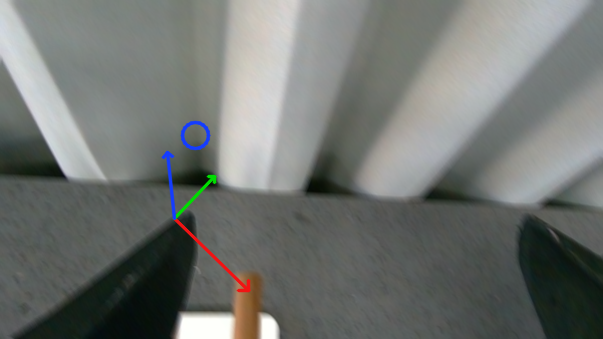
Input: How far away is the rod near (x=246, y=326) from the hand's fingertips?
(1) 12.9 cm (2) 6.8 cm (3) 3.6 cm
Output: (1) 12.9 cm
